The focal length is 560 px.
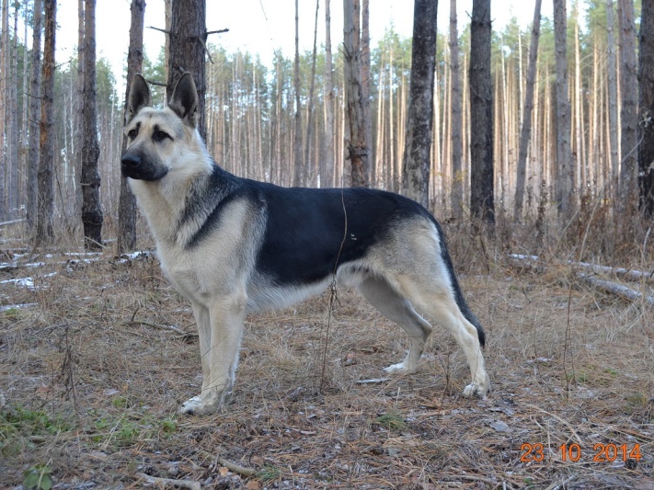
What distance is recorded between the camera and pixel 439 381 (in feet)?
13.7

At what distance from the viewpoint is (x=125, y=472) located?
2.57 meters

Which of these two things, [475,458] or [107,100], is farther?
[107,100]

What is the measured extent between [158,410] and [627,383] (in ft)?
10.4

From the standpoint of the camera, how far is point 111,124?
157 feet

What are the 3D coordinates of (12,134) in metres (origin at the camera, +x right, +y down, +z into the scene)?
(-12.60, -4.42, 22.66)

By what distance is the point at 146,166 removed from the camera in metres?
3.67

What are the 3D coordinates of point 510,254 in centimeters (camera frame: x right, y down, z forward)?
(297, 15, 889)

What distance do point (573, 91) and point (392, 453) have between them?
46.2 meters

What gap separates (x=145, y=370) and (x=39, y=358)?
0.86m

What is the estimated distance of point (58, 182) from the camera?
790 centimetres

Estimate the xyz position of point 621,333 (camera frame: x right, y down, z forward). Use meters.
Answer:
(2.75, 0.83, 5.12)

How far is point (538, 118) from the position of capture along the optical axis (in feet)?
138

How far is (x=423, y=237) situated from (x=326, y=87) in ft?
71.0

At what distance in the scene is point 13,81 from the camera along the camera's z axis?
23356 mm

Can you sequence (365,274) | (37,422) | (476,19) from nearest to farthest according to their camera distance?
(37,422) → (365,274) → (476,19)

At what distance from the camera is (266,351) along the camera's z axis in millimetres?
4998

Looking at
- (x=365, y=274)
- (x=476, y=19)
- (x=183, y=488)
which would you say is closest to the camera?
(x=183, y=488)

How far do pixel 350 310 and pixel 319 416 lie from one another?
3182 millimetres

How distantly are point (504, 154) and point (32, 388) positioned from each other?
4222 cm

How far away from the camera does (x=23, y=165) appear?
34302mm

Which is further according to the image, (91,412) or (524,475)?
(91,412)

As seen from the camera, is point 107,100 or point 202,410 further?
point 107,100
